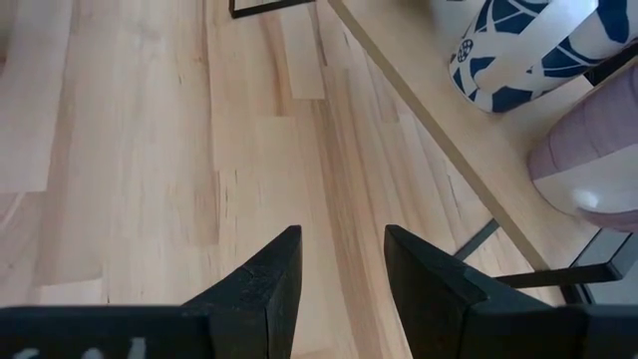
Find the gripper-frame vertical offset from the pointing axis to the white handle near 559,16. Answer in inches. Shift 3.0 in up.
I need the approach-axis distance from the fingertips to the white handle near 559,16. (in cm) Approx. 7.9 cm.
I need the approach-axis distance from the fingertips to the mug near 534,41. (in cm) Approx. 8.8 cm.
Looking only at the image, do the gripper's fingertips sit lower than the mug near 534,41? Yes.
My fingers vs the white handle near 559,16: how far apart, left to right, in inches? From here, 4.2 in right.
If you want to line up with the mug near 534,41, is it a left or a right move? Easy: right.
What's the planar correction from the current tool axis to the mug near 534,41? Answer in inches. Shift 4.1 in right and 2.6 in up.
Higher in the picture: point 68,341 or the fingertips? The fingertips are higher in the picture.
